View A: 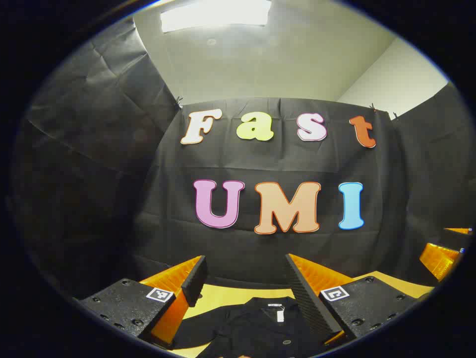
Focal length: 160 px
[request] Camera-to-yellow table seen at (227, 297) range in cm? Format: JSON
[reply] {"result_cm": 47.6}
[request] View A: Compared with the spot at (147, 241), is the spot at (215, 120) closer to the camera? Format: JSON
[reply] {"result": false}
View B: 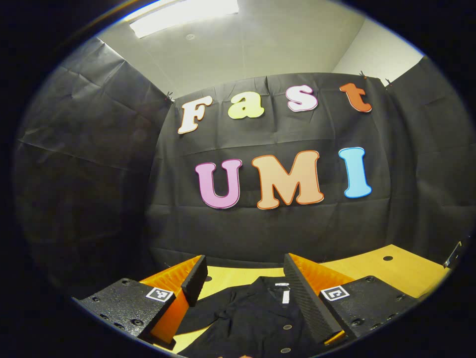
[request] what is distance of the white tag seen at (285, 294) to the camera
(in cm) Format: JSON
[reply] {"result_cm": 36.3}
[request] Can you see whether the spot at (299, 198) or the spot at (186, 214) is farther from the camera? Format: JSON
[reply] {"result": "spot at (186, 214)"}
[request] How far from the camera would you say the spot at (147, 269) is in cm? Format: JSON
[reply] {"result_cm": 78.8}
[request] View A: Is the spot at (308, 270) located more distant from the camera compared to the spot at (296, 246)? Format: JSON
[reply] {"result": false}
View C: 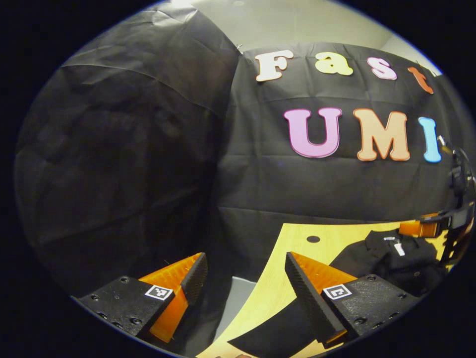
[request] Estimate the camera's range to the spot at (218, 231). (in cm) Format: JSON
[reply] {"result_cm": 95.5}
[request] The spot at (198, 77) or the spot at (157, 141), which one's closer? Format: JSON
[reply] {"result": "spot at (157, 141)"}
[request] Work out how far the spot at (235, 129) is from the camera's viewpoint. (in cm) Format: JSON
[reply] {"result_cm": 92.8}
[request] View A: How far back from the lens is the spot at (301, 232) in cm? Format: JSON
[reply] {"result_cm": 67.8}
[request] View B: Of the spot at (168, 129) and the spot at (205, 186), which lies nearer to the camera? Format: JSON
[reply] {"result": "spot at (205, 186)"}
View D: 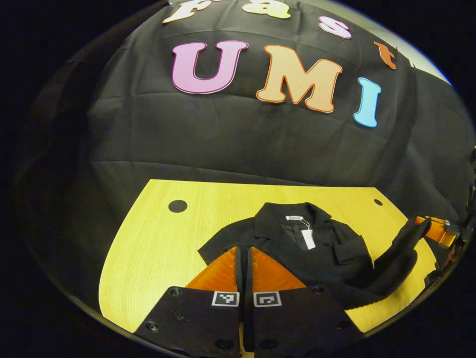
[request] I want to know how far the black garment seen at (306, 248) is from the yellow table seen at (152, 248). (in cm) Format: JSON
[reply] {"result_cm": 31.7}
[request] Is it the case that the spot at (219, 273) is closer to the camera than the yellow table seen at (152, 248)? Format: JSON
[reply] {"result": true}
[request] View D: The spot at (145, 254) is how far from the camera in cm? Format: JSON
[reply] {"result_cm": 23.6}
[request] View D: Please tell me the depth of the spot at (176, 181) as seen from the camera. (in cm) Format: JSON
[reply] {"result_cm": 48.8}
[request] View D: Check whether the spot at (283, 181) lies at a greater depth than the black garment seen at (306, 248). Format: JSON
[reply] {"result": true}
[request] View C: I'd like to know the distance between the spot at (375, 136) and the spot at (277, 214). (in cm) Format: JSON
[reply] {"result_cm": 72.0}
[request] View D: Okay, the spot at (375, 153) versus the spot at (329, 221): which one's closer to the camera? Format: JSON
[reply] {"result": "spot at (329, 221)"}
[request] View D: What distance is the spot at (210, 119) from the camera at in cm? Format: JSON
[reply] {"result_cm": 52.7}
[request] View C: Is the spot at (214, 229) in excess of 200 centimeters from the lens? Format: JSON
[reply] {"result": false}
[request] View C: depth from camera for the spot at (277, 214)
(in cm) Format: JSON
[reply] {"result_cm": 83.1}
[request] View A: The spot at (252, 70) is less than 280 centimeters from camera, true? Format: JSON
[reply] {"result": true}
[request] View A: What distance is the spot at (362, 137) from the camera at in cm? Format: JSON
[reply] {"result_cm": 71.2}
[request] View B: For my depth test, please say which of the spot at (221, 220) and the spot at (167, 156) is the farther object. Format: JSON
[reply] {"result": "spot at (167, 156)"}
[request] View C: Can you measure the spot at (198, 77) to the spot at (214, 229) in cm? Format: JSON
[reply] {"result_cm": 92.9}
